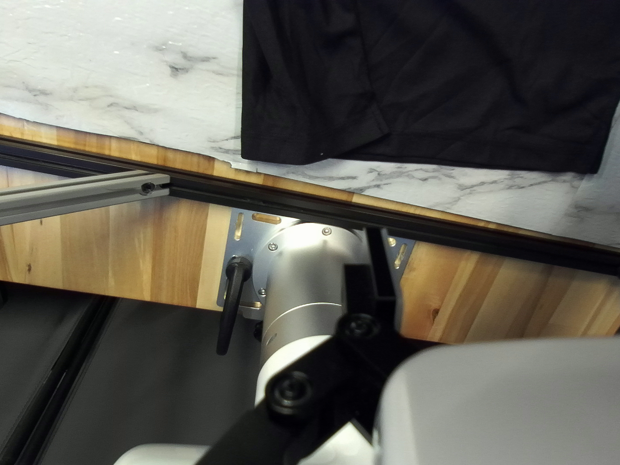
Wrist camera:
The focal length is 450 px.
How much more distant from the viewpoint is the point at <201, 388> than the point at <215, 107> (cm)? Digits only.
40.4
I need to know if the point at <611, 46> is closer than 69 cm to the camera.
Yes.
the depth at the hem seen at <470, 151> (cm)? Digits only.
41.0
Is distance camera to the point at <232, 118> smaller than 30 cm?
No.
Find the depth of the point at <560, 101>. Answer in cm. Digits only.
39.1
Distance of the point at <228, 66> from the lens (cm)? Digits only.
37.2
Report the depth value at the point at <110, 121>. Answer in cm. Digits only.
39.0
